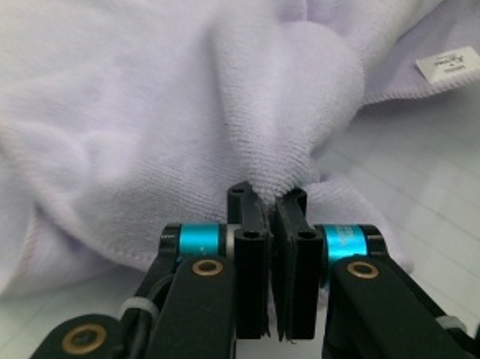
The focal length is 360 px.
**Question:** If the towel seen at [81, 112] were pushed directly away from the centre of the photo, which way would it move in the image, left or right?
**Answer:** left

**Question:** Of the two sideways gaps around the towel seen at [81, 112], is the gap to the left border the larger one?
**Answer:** no

